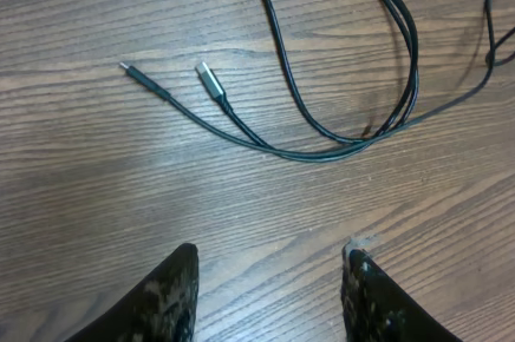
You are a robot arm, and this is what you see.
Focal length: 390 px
In the gripper's forward direction, the gap from the tips to the thin pin plug near (206, 72) measures 210 millimetres.
Laterally, the thin pin plug near (206, 72) lies away from the gripper tips by 53 millimetres left.
